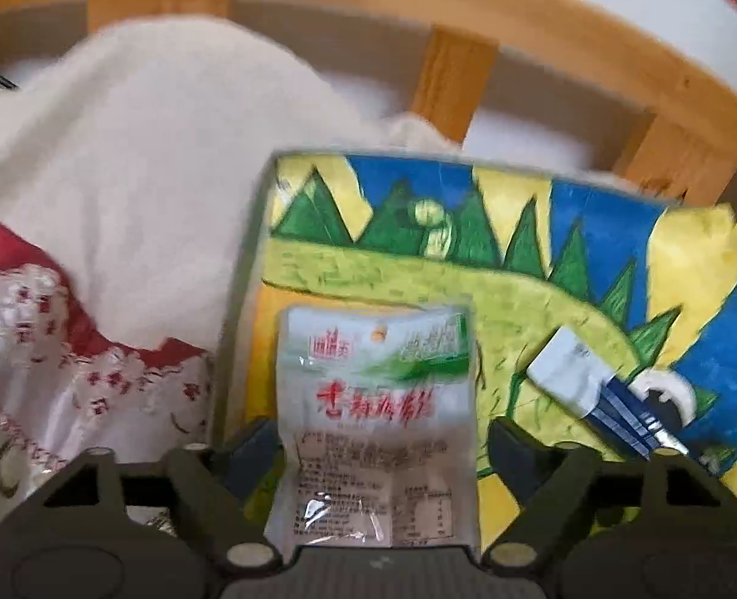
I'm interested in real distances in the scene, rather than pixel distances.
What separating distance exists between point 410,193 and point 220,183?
0.360ft

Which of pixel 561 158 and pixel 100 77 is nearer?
pixel 100 77

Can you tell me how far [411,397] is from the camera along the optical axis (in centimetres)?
19.3

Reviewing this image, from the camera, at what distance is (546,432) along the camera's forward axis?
0.202 m

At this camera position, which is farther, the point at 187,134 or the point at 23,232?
the point at 187,134

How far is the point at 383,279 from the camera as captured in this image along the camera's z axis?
24.0 cm

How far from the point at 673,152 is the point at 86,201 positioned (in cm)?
42.7

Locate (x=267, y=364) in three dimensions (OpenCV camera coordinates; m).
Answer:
(-0.047, 0.030, 0.204)

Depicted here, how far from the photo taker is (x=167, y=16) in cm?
24.7

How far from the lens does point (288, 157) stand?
0.801ft

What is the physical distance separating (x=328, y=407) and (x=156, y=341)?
0.099 meters

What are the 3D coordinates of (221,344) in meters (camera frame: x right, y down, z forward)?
(-0.061, 0.018, 0.179)

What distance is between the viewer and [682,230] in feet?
0.887

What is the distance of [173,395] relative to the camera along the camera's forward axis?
0.185 metres

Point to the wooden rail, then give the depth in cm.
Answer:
[440,11], 24.8 cm

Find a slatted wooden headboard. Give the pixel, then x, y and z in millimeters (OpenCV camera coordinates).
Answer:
(458, 72), at (62, -159, 280)

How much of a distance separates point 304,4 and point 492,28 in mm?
127

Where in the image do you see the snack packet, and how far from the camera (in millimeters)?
(377, 411), 192 millimeters

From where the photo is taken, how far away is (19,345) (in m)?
0.157

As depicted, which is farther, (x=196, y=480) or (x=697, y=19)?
(x=697, y=19)
